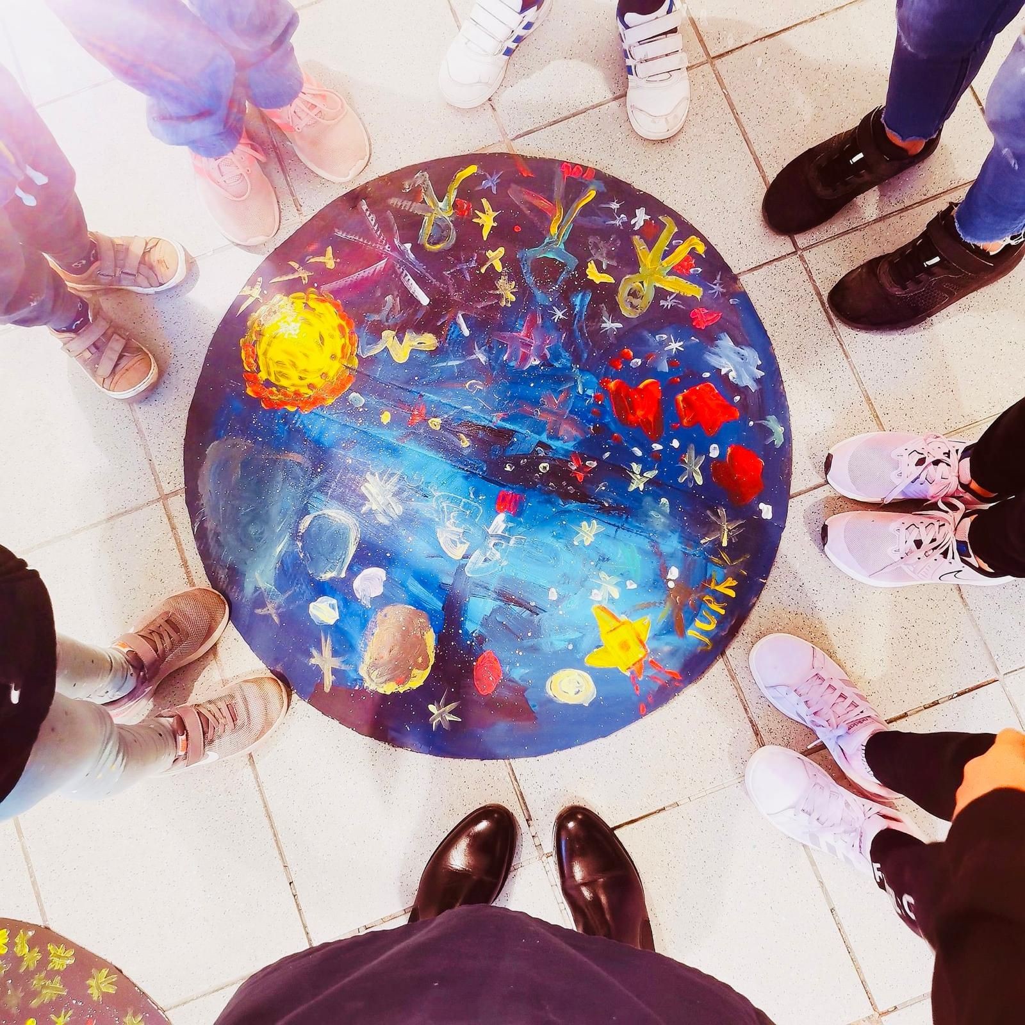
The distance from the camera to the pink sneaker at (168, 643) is 102.9 centimeters.
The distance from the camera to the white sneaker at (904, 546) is 98.4 centimeters.
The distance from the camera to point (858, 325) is 107.4 centimeters.
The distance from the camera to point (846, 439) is 106.2 centimeters.
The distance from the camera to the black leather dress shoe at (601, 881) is 101.6 centimeters.
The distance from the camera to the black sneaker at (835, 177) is 103.8 centimeters.
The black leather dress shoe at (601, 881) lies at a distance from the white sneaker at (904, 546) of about 51.5 centimeters.
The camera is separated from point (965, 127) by 110.2 centimeters.
